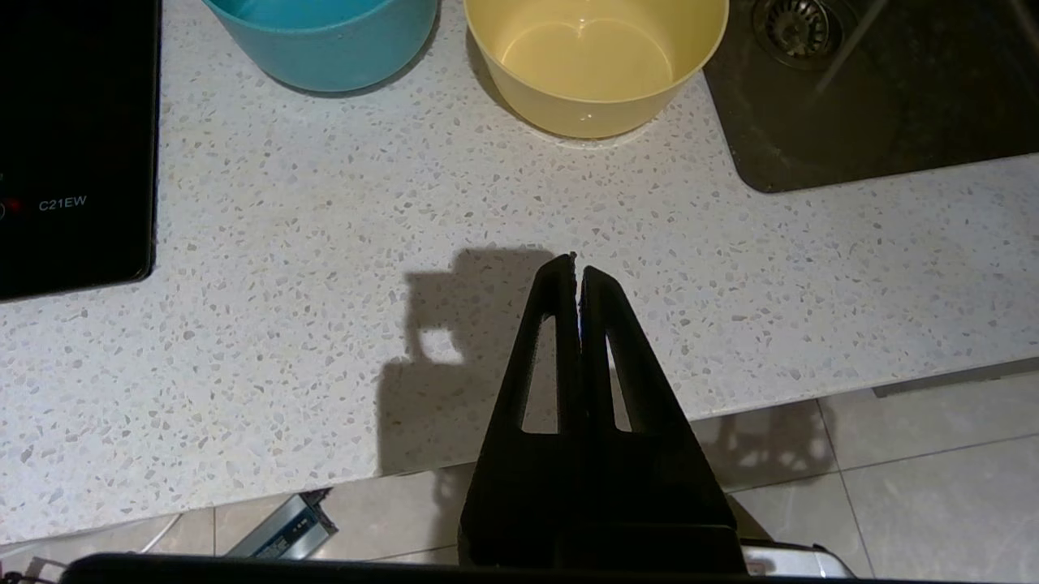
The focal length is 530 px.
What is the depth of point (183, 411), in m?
0.23
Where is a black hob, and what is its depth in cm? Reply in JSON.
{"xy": [77, 43], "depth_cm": 28.1}
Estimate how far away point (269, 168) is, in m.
0.28
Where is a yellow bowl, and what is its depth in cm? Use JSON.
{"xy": [593, 59], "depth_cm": 29.7}
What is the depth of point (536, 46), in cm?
30.3
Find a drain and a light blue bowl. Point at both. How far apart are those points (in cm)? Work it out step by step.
Drain: pixel (799, 25), depth ≈ 30.6 cm
Light blue bowl: pixel (329, 45), depth ≈ 24.2 cm
Gap in the image plane ≈ 25.3 cm
Depth gap = 30.6 - 24.2 = 6.4 cm
Total distance = √(gap in the image plane² + depth gap²) = √(25.3² + 6.4²) = 26.1 cm
